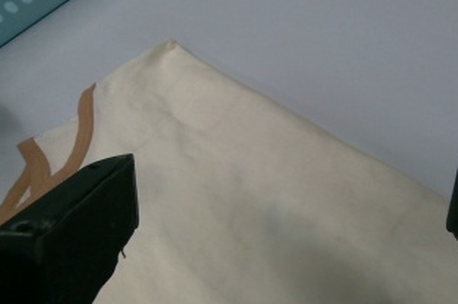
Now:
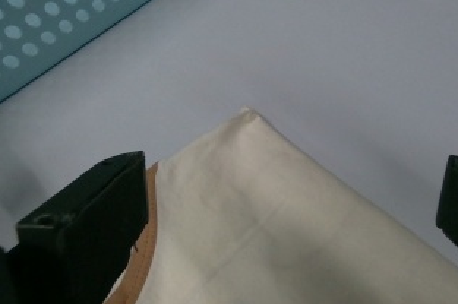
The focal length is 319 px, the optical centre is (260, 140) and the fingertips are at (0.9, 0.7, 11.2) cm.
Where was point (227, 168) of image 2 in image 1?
[151, 82]
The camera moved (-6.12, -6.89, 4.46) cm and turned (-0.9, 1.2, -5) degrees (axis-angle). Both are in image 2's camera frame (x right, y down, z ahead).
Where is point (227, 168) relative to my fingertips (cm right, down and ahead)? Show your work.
Match in image 1: (151, 82)
Lens distortion: small
Corrected for the turn = (151, 82) rotated by (0.9, -1.2, 5) degrees = (149, 67)
Parallax in y = 67 - 168 = -101 px
Pixels from centre = 67 - 140 = -73 px
Depth = (focal length * move down - pixels from centre * move ahead) / parallax = (319 * (-6.89) - (-73) * 4.46) / (-101) = (-2197.91 - (-325.58)) / (-101) = -1872.33 / (-101) = 18.5 cm
Right of the camera = (x - centre x) * depth / focal length = (227 - 260) * 18.5 / 319 = -1.9 cm
Down from the camera = (y - centre y) * depth / focal length = (168 - 140) * 18.5 / 319 = 1.6 cm
From the fingertips = (right, down, depth) - fingertips = (-1.9, 1.6, 18.5) - (0.9, 0.7, 11.2) = (-2.8, 0.9, 7.3) cm
Between the fingers? no
